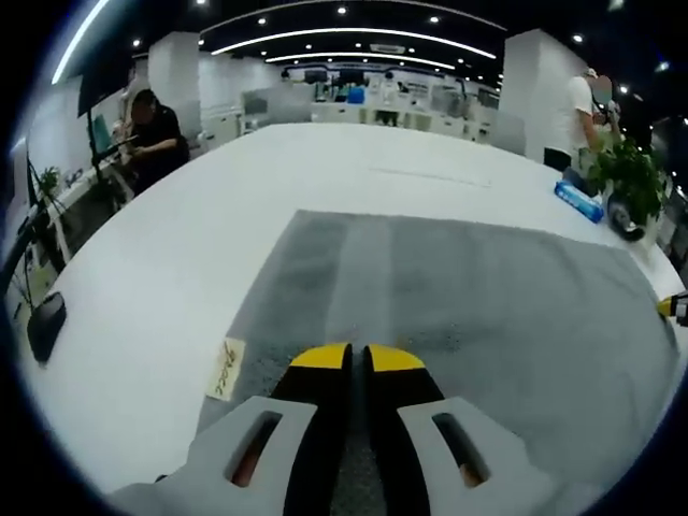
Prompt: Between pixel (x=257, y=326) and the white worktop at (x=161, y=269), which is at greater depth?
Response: The white worktop at (x=161, y=269)

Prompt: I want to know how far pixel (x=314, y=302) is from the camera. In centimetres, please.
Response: Approx. 14.3 cm

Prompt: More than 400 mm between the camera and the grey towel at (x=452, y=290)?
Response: No

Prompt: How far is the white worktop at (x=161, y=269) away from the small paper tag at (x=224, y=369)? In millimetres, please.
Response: Approx. 133 mm

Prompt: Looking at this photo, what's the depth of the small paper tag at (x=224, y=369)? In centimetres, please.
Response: Approx. 10.0 cm

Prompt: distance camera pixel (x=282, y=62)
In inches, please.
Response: Approx. 167.2 in

